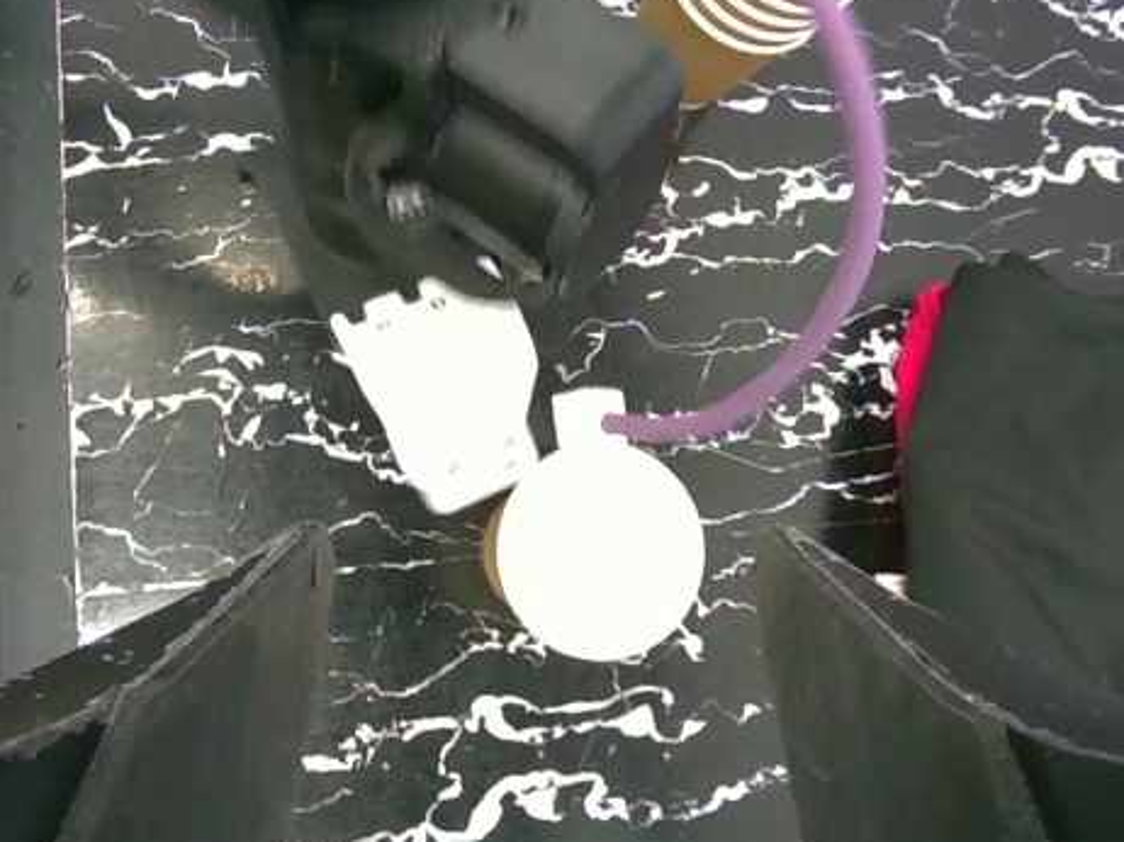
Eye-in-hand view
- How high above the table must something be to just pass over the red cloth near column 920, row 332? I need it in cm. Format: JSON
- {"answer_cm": 2.8}
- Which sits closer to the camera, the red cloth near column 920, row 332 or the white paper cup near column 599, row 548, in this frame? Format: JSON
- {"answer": "white paper cup"}
